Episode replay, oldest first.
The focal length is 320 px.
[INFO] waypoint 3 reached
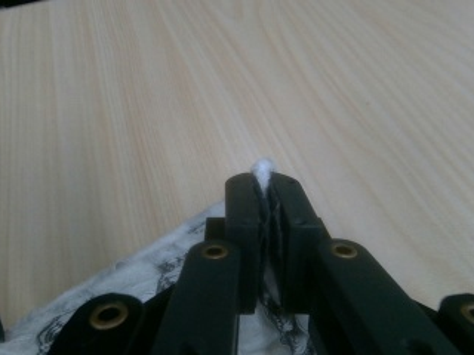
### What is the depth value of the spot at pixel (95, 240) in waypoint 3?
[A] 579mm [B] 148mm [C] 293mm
B

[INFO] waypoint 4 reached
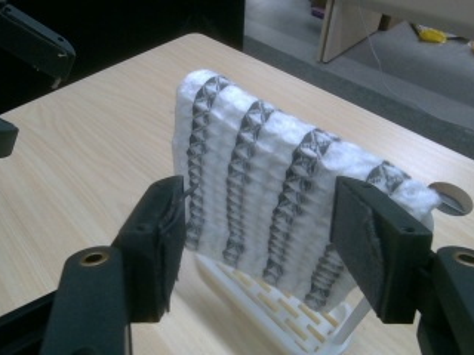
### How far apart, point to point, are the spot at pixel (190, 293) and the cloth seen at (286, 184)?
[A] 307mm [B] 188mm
B

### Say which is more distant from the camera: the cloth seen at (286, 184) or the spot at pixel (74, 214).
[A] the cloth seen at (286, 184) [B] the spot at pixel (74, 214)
B

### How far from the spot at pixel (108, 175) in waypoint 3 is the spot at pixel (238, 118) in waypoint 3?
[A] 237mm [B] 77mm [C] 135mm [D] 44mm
B

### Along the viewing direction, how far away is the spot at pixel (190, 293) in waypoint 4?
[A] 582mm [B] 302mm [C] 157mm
B

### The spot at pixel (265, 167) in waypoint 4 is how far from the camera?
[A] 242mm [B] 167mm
B

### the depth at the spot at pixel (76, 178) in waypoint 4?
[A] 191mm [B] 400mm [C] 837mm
B

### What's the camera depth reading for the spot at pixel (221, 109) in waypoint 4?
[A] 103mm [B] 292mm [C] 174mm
C

